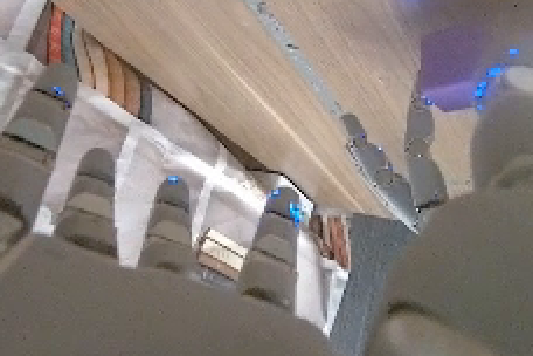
(1) Judging by the image, how wide do you think the purple block is in m?
Solution: 0.038
(2) From this vantage point, how far off is the purple block in m?
Solution: 0.351
